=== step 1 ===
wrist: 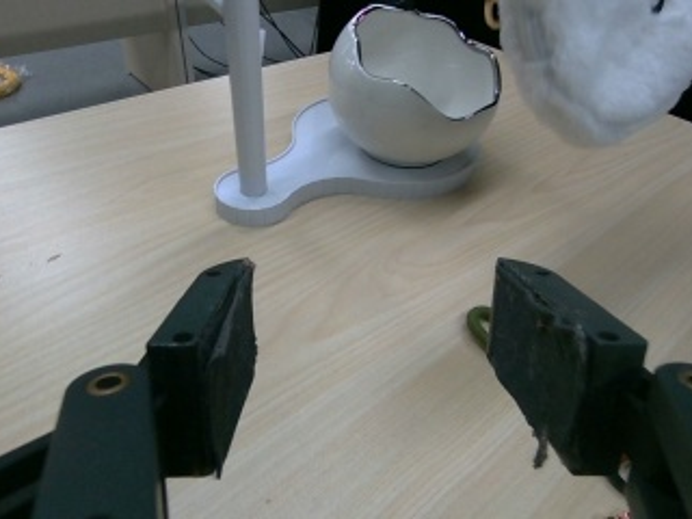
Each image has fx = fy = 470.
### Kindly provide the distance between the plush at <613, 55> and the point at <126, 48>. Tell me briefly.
215.7 cm

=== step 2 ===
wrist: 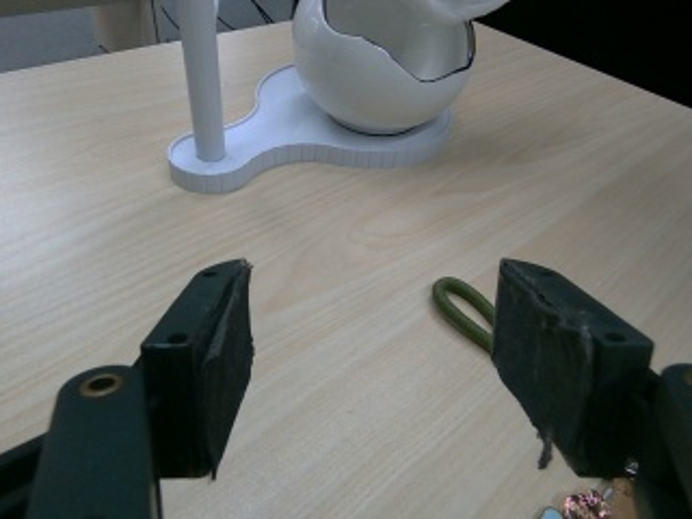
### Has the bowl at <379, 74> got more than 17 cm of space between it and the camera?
Yes

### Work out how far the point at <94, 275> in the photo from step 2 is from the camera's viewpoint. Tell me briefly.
It's 24.9 cm away.

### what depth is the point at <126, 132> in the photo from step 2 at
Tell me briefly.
Somewhere near 35.0 cm.

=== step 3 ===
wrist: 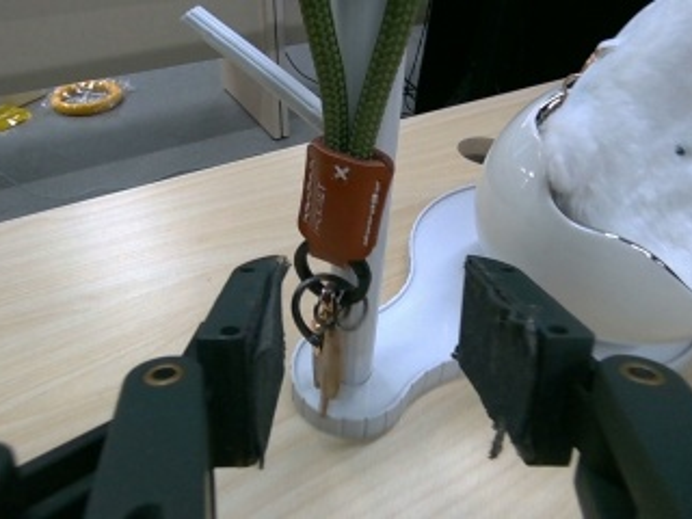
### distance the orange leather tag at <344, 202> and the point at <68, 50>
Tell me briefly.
That's roughly 144.9 cm.

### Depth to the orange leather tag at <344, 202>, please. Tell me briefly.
Close to 13.0 cm.

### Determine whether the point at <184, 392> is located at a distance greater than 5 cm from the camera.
Yes

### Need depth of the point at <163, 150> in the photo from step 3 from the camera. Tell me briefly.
It's 165.8 cm away.

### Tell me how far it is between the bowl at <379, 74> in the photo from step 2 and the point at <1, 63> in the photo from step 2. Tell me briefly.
approx 207.7 cm

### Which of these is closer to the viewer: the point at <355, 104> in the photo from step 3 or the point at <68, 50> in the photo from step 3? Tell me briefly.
That would be the point at <355, 104> in the photo from step 3.

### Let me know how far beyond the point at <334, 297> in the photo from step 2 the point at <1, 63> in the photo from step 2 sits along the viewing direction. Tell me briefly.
About 149.5 cm.

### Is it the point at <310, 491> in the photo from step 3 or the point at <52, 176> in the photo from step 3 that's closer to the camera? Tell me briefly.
Pretty sure it's the point at <310, 491> in the photo from step 3.

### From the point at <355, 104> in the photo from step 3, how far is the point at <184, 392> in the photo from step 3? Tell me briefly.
About 7.2 cm, straight-line.

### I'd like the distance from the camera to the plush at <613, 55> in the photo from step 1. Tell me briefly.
I'd estimate 20.2 cm.

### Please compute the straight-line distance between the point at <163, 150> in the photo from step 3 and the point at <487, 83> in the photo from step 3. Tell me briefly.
The distance is about 110.7 cm.

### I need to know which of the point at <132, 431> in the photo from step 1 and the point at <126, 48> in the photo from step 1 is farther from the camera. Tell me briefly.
The farther one is the point at <126, 48> in the photo from step 1.

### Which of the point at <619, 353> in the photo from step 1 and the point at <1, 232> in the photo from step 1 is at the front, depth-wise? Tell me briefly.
That's the point at <619, 353> in the photo from step 1.

